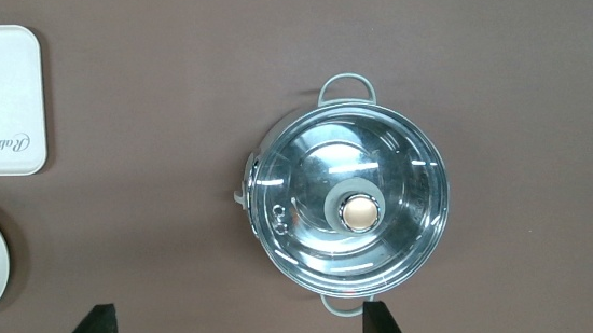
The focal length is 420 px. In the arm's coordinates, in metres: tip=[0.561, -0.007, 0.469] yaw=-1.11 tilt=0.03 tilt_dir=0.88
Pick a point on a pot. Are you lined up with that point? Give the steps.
Pot: pixel (343, 196)
Where the gripper would land: (260, 180)
Offset right in the picture ~ 0.094 m
Offset up in the picture ~ -0.012 m
Picture right, in the arm's axes = (cos(yaw), sin(yaw)) = (cos(-1.11), sin(-1.11)) = (0.445, -0.896)
Picture up, in the arm's axes = (-sin(yaw), cos(yaw)) = (0.896, 0.445)
Move = offset right * picture right + offset up * picture up = 0.094 * (0.445, -0.896) + (-0.012) * (0.896, 0.445) = (0.031, -0.090) m
Target = tip + move = (0.561, -0.007) + (0.031, -0.090) = (0.592, -0.097) m
Distance to move = sqrt(0.031**2 + (-0.090)**2) = 0.095 m
Lined up (within 0.02 m)? 0.095 >= 0.02, so no
